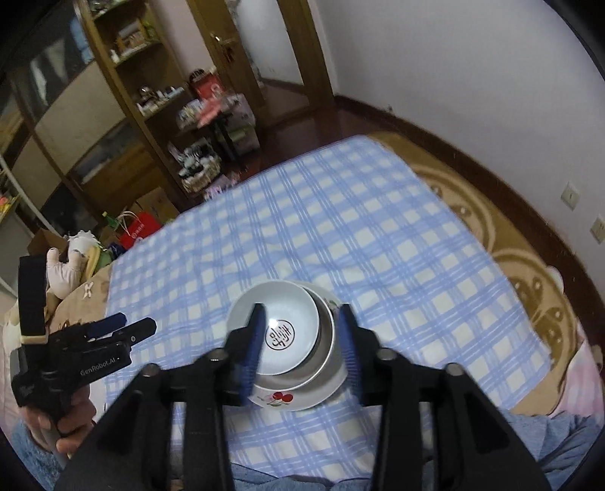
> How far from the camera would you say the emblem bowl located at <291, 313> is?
11.9 inches
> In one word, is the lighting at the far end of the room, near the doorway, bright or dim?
Dim
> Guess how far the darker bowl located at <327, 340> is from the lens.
10.4 inches
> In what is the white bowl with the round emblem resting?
In a greyer bowl
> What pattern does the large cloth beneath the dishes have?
The cloth has a blue and white checked pattern.
